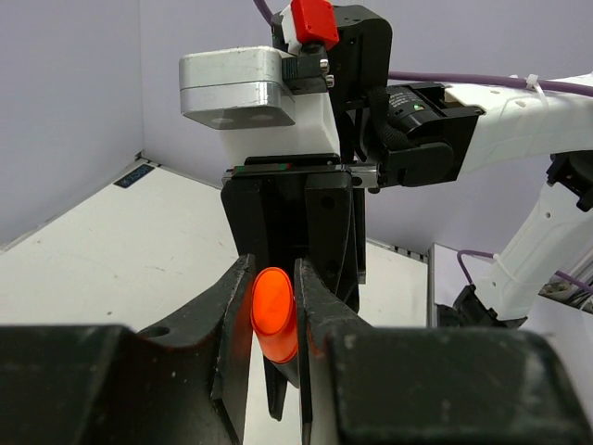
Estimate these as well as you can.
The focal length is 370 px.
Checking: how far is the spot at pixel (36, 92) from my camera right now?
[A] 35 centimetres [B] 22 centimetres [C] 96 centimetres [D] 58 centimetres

[D]

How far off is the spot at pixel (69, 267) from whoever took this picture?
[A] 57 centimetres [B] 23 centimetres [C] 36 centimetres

[A]

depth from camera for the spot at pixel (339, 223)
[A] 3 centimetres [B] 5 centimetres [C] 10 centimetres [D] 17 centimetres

[D]

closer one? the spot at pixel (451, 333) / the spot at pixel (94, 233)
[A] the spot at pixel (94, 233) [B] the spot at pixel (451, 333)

[B]

